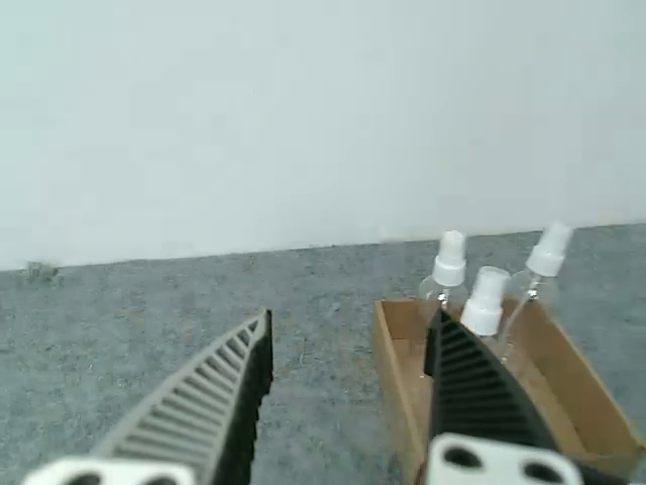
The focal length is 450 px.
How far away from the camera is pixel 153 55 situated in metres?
0.416

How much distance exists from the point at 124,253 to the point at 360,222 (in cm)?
28.0

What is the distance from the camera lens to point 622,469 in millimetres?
305

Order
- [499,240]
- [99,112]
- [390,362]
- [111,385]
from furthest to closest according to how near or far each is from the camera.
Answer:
[499,240] → [99,112] → [111,385] → [390,362]

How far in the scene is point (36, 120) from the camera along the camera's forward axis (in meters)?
0.428

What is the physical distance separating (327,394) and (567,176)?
0.425 metres

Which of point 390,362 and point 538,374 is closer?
point 390,362

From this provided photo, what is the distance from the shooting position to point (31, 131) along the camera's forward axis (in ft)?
1.421

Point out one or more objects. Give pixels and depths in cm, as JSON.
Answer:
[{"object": "white wall", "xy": [302, 110], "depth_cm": 47.0}, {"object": "box", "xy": [398, 374], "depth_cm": 34.1}]

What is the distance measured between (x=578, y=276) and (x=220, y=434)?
1.844 feet

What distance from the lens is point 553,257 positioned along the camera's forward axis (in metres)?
0.350

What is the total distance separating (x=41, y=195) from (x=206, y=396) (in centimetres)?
46.7

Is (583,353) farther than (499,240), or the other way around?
(499,240)

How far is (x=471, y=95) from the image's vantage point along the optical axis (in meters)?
0.496

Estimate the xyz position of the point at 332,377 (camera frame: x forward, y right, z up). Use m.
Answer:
(0.400, 0.010, -0.116)

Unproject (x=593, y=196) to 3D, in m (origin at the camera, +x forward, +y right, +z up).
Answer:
(0.612, 0.364, 0.064)

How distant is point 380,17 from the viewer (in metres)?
0.433

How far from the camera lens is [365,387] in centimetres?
39.3
